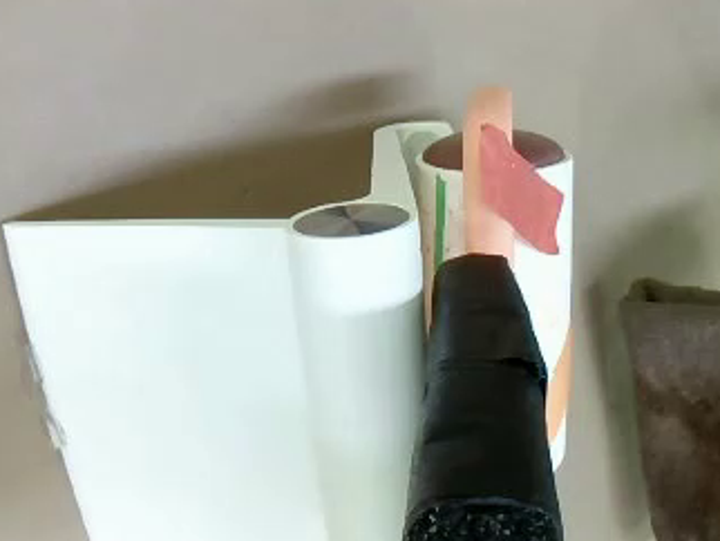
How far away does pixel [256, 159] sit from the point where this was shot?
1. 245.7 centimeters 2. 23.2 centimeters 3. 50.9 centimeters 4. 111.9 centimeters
2
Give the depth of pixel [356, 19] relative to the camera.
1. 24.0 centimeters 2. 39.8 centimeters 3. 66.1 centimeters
1
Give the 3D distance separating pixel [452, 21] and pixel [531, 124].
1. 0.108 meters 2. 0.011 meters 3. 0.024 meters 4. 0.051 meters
4
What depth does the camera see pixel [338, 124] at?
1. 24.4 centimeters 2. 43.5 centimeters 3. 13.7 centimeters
1
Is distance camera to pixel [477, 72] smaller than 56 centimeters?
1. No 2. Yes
2
